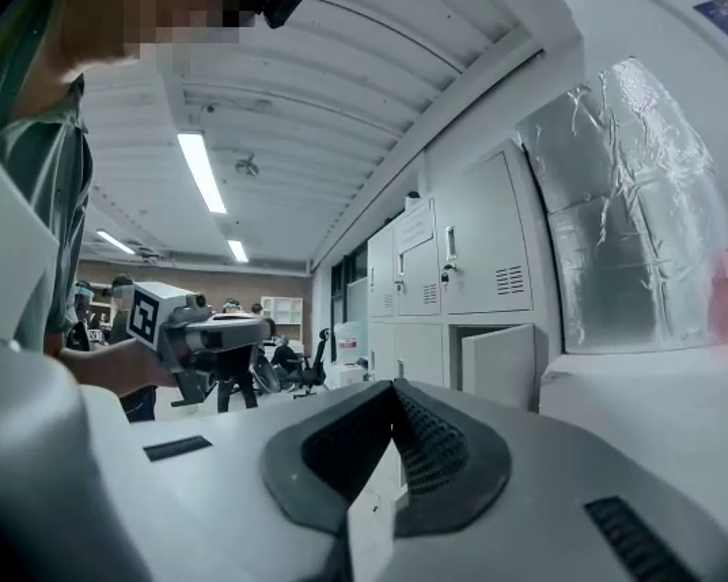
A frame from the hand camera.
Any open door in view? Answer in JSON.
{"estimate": true}
